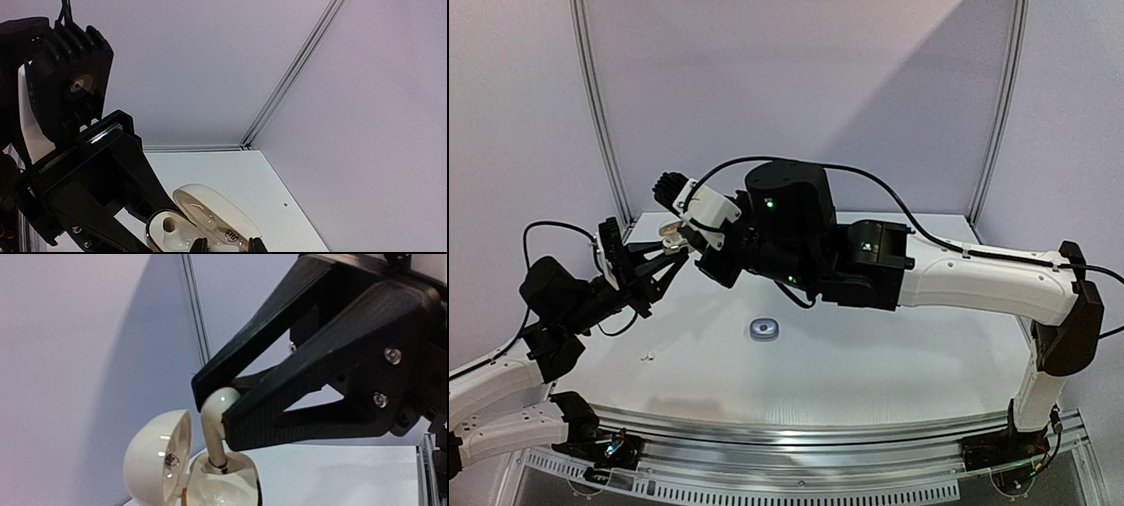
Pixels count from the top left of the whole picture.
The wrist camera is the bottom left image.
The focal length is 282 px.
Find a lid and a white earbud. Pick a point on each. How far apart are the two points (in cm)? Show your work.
Lid: at (154, 464), depth ≈ 7.6 cm
White earbud: at (214, 426), depth ≈ 9.2 cm
Difference across the image ≈ 1.9 cm
Depth difference = 9.2 − 7.6 = 1.6 cm
Distance = √(difference across the image² + depth difference²) = √(1.9² + 1.6²) = 2.5 cm
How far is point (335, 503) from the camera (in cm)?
53.4
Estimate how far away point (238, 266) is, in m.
0.888
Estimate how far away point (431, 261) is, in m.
0.084
